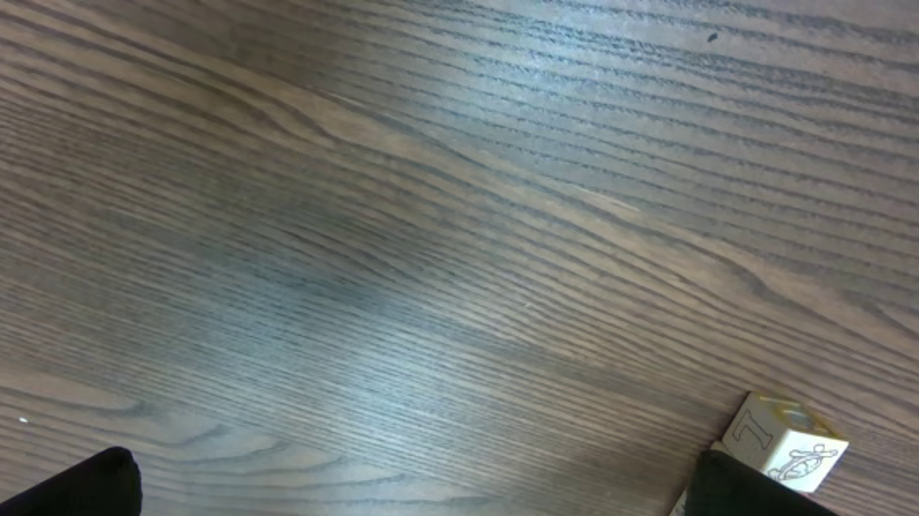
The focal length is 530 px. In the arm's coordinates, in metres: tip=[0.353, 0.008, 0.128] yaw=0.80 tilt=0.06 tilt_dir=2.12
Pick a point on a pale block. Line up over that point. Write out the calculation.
Pale block: pixel (780, 438)
Where the gripper would land: (398, 247)
Offset right in the image ≈ 0.167 m
Offset up in the image ≈ -0.077 m
Image right, in the arm's axes = (cos(yaw), sin(yaw)) = (cos(0.80), sin(0.80)) = (0.697, 0.717)
Image up, in the arm's axes = (-sin(yaw), cos(yaw)) = (-0.717, 0.697)
Move = offset right * image right + offset up * image up = 0.167 * (0.697, 0.717) + (-0.077) * (-0.717, 0.697) = (0.172, 0.066) m
Target = tip + move = (0.353, 0.008) + (0.172, 0.066) = (0.525, 0.074) m
Length of the move = sqrt(0.172^2 + 0.066^2) = 0.184 m
Lined up before the move (within 0.02 m)? 0.184 >= 0.02, so no
